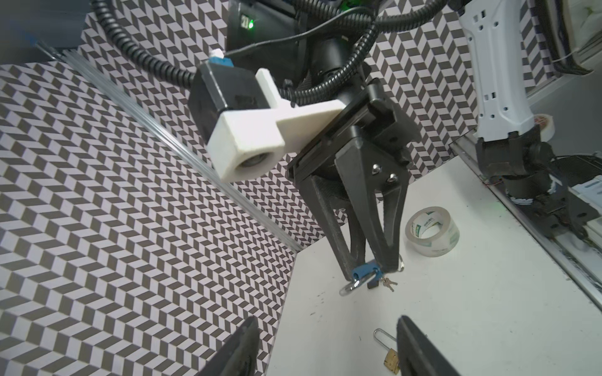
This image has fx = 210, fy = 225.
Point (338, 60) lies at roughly 17.4 centimeters from the camera.
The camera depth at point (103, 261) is 48.1 centimeters.
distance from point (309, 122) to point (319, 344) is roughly 55.5 centimeters
